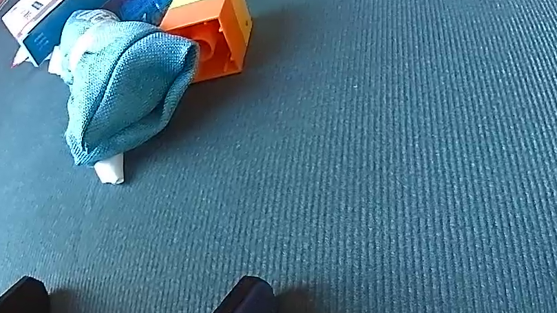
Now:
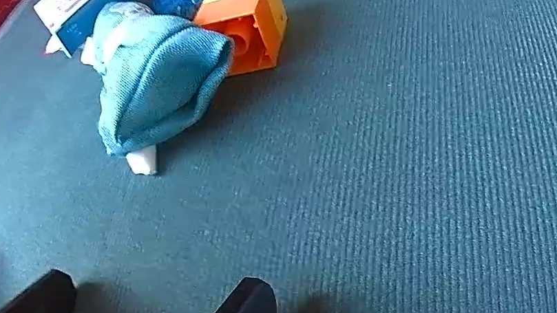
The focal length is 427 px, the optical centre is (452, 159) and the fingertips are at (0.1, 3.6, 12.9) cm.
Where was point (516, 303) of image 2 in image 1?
[491, 299]
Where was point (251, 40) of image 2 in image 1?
[216, 45]
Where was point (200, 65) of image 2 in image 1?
[166, 70]
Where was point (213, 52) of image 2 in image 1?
[179, 56]
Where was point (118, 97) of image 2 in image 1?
[85, 105]
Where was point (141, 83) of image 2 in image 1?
[107, 89]
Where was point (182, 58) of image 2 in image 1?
[147, 64]
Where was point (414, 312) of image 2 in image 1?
out of view
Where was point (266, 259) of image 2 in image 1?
[236, 265]
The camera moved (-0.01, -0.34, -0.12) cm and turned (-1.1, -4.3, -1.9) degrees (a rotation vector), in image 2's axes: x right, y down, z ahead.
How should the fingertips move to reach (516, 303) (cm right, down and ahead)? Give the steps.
In image 1: (491, 299)
Lens distortion: too large to triangulate
Depth by eye ≈ 11.9 cm
Right of the camera ≈ 1.9 cm
Down from the camera ≈ 4.2 cm
From the fingertips = (right, down, depth) - fingertips = (1.9, 4.2, 11.9) - (0.1, 3.6, 12.9) = (1.8, 0.6, -1.0) cm
Would the fingertips close on that exact spot? yes
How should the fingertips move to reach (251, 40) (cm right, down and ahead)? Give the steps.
In image 1: (216, 45)
Lens distortion: too large to triangulate
Depth by eye ≈ 17.5 cm
Right of the camera ≈ -9.2 cm
Down from the camera ≈ -5.4 cm
From the fingertips = (right, down, depth) - fingertips = (-9.2, -5.4, 17.5) - (0.1, 3.6, 12.9) = (-9.3, -9.0, 4.6) cm
Would the fingertips close on that exact spot? no
